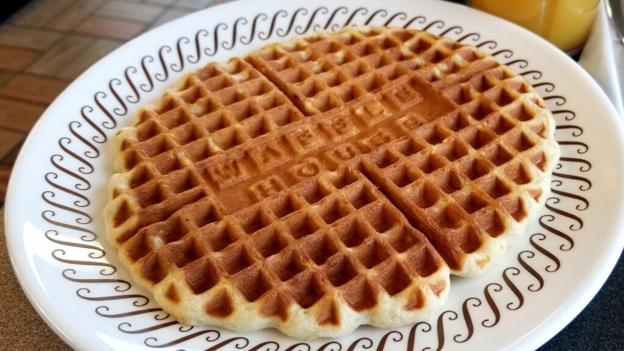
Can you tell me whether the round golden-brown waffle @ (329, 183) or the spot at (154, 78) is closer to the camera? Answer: the round golden-brown waffle @ (329, 183)
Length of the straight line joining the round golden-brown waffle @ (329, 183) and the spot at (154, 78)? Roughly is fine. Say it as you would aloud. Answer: eleven centimetres
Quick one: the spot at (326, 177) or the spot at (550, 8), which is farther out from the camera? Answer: the spot at (550, 8)
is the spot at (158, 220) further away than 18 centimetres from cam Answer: yes
